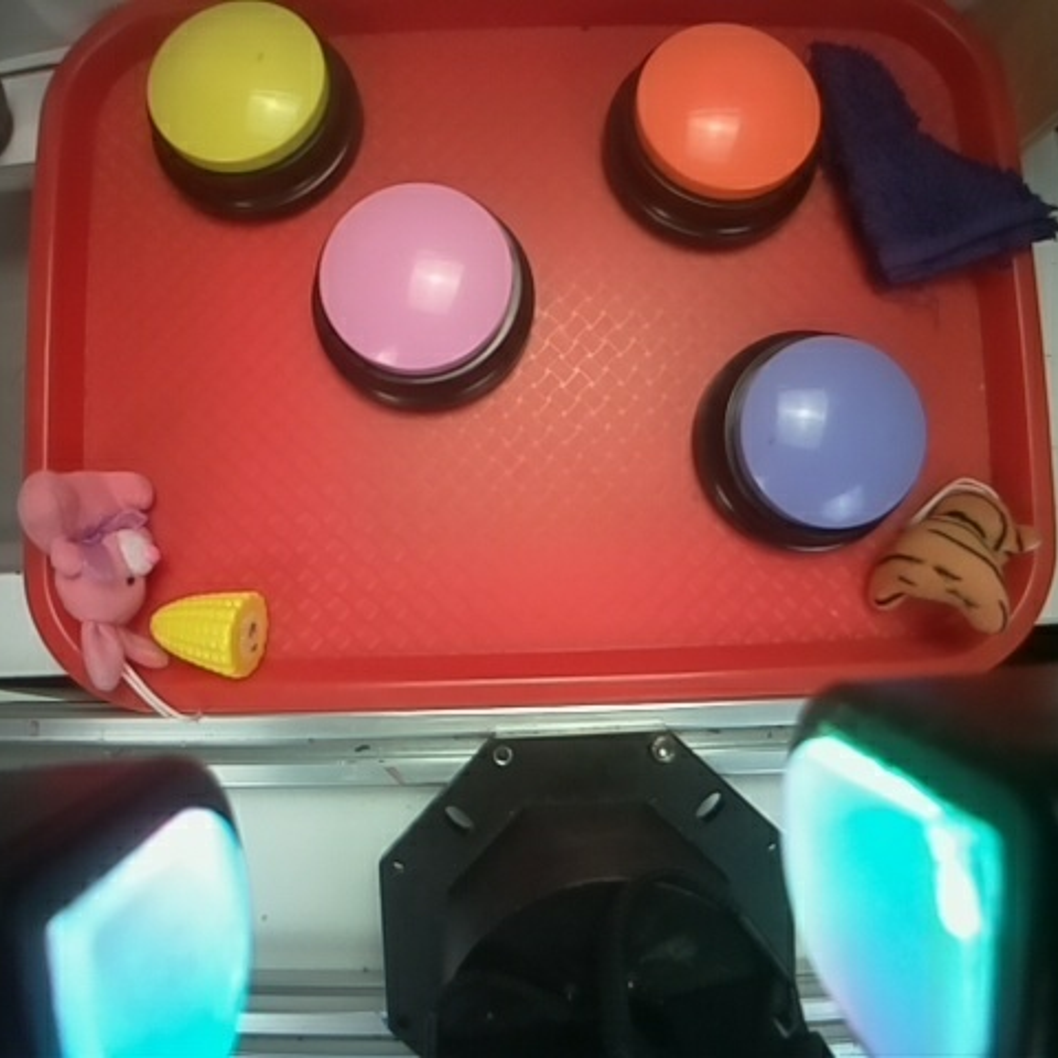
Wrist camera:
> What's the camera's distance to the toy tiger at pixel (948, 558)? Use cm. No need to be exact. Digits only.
27
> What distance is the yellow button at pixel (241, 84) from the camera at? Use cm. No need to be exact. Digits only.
27
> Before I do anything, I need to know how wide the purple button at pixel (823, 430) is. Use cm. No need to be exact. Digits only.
8
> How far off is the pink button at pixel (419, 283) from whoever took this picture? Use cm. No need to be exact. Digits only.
26
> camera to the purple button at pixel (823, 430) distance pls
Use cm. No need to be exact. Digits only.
26
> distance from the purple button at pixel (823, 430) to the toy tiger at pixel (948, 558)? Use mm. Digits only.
68
